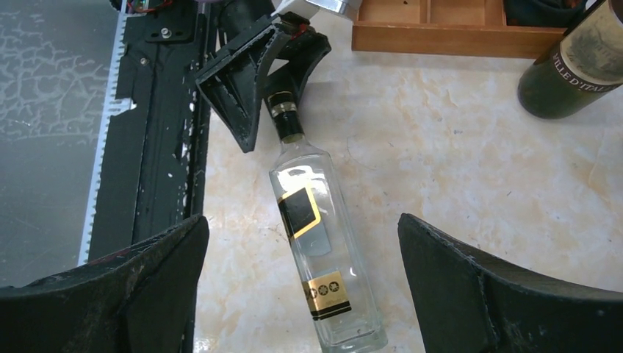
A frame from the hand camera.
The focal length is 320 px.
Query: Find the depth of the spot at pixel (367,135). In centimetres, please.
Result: roughly 39.1 centimetres
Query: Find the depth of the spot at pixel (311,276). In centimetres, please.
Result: roughly 29.9 centimetres
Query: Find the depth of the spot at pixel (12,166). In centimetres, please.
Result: roughly 41.6 centimetres
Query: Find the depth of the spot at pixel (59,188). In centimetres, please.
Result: roughly 40.4 centimetres
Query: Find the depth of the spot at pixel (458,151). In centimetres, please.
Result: roughly 37.7 centimetres
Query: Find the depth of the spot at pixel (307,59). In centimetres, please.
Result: roughly 35.4 centimetres
